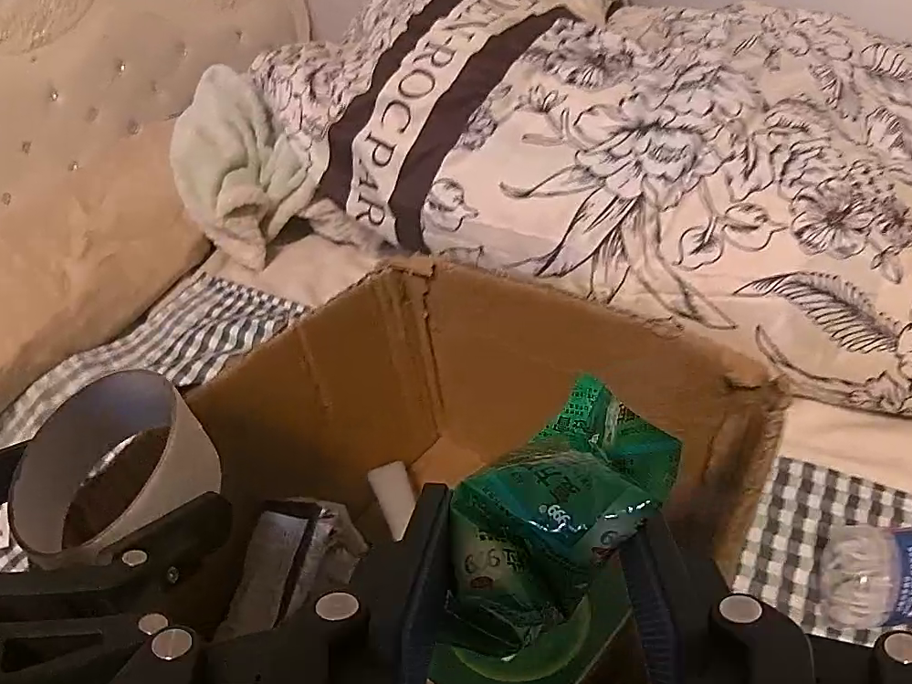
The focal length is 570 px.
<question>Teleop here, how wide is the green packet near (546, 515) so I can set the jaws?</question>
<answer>3.0 cm.</answer>
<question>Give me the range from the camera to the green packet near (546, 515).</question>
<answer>10.0 cm.</answer>
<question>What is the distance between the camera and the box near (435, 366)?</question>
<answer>36.2 cm.</answer>
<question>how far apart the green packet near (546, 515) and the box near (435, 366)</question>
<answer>27.2 cm.</answer>
